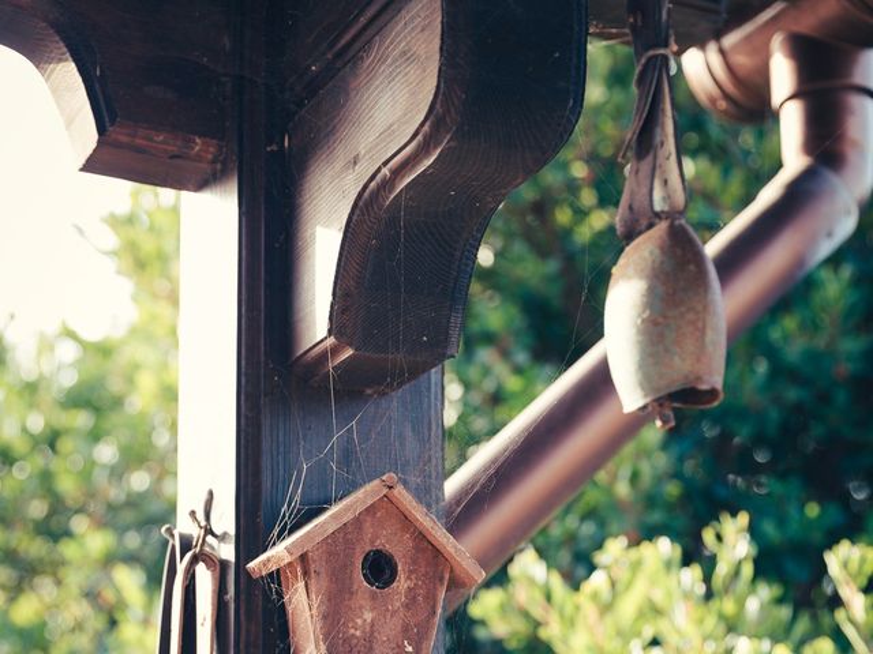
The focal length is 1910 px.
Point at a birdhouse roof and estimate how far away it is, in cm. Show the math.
Pixel: (352, 511)
Endpoints: (246, 566), (475, 560)
Size in pixels = √((475 - 246)² + (566 - 560)²) = 229 px
True size ≈ 16.6 cm
Distance = focal length × true size / size in pixels = 1910 × 16.6 / 229 = 138.5 cm
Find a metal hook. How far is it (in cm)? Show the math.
Pixel: (203, 523)
Endpoints: (198, 553), (210, 488)
Size in pixels = √((210 - 198)² + (553 - 488)²) = 66 px
True size ≈ 5.0 cm
Distance = focal length × true size / size in pixels = 1910 × 5.0 / 66 = 144.7 cm
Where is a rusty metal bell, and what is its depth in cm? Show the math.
Pixel: (664, 323)
Endpoints: (664, 222), (667, 424)
Size in pixels = √((667 - 664)² + (424 - 222)²) = 202 px
True size ≈ 15.5 cm
Distance = focal length × true size / size in pixels = 1910 × 15.5 / 202 = 146.6 cm
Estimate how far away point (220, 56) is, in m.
1.475
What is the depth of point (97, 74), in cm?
142.4
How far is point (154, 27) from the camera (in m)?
1.450
